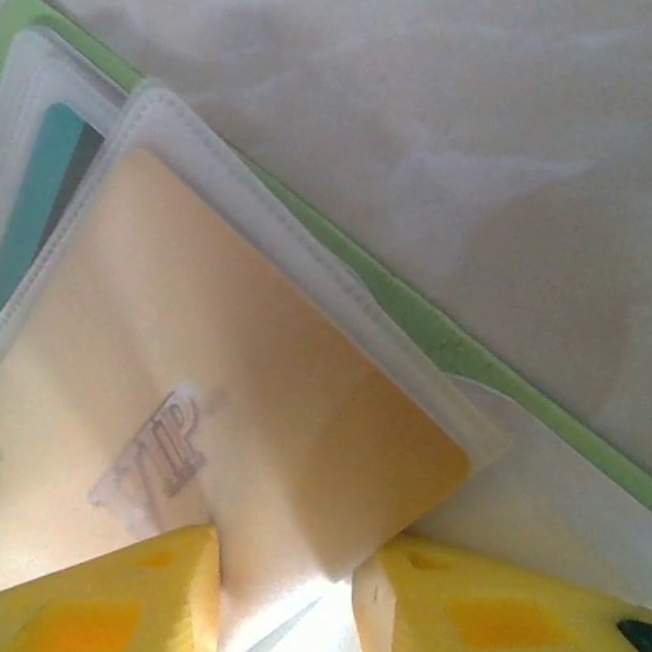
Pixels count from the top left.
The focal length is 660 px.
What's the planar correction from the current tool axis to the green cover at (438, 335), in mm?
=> right 16, then up 35
